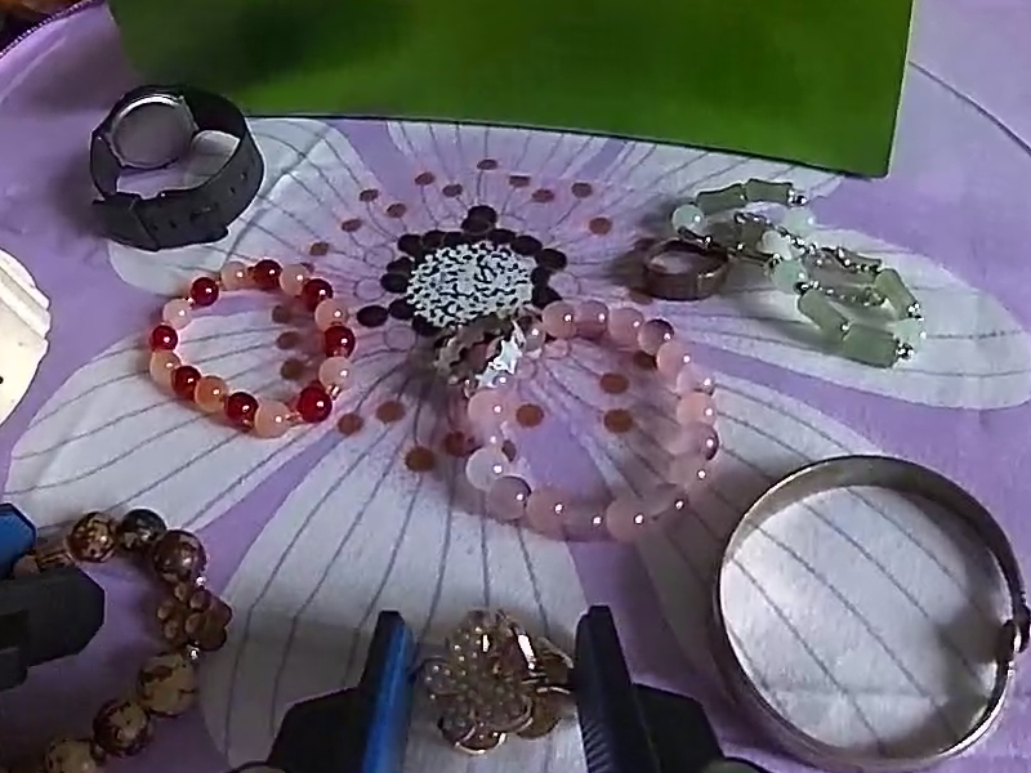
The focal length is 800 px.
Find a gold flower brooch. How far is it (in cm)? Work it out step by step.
Location: (494, 677)
Endpoints: (479, 611), (511, 736)
Size in pixels = √((511 - 479)² + (736 - 611)²) = 129 px
True size ≈ 2.1 cm
Distance from the camera = focal length · true size / size in pixels = 800 · 2.1 / 129 = 13.0 cm
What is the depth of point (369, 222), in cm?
21.4
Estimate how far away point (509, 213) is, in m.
0.206
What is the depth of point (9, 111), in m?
0.337
